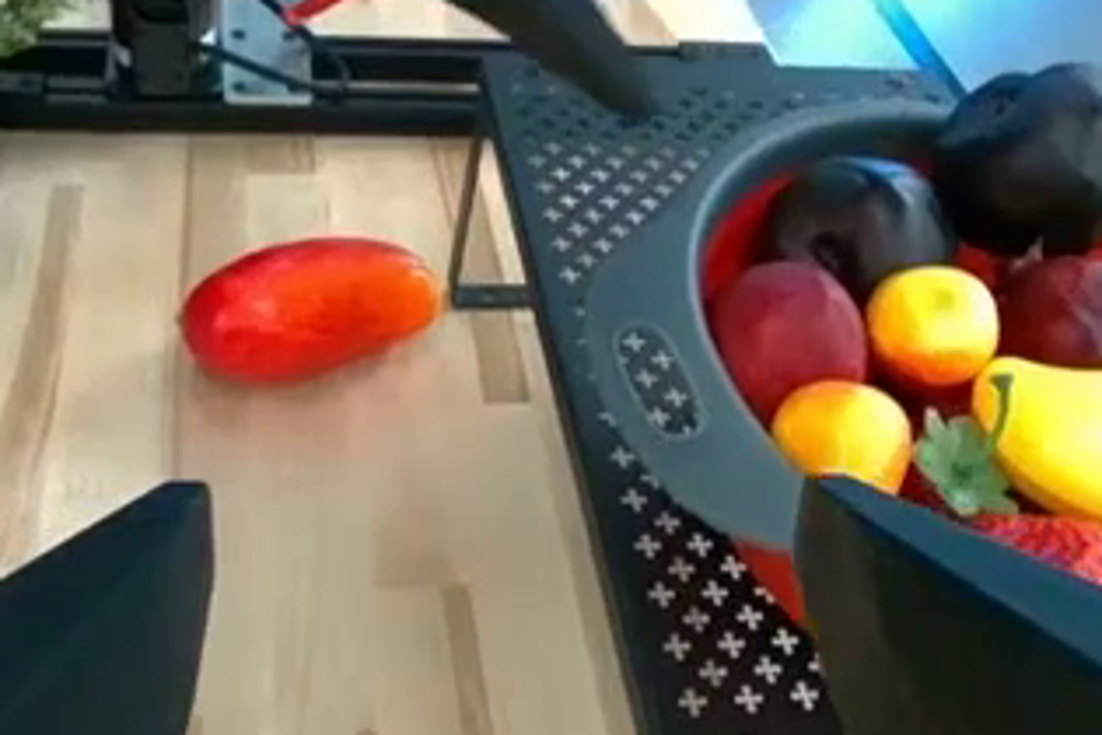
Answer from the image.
If the wrist turned the camera toward the red fruit seen at (781, 313), would it be turning left or right?
a. right
b. left
a
If the camera panned right, would the red fruit seen at (781, 313)'s distance from the centre of the view grow?
a. no
b. yes
a
In a Cartesian frame with y pointing up over the image, would subtracting the y of the dark fruit seen at (1044, 155) from the y of the red fruit seen at (781, 313) give a positive or negative number?
a. positive
b. negative
b
Reading the photo as a north-up map, which of the red fruit seen at (781, 313) or the dark fruit seen at (1044, 155) would you reach first when walking in from its northern edge?
a. the red fruit
b. the dark fruit
b
